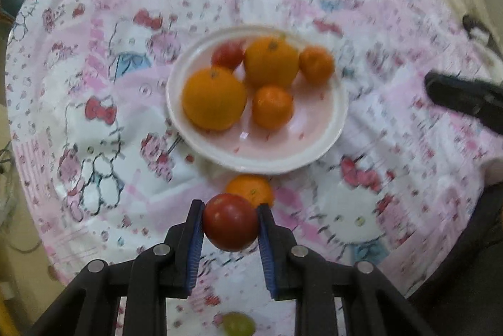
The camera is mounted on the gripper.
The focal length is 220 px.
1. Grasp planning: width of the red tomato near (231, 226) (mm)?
27 mm
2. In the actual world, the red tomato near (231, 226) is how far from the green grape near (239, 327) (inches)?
5.2 in
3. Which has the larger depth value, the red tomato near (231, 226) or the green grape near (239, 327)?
The green grape
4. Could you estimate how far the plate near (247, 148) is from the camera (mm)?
221 mm
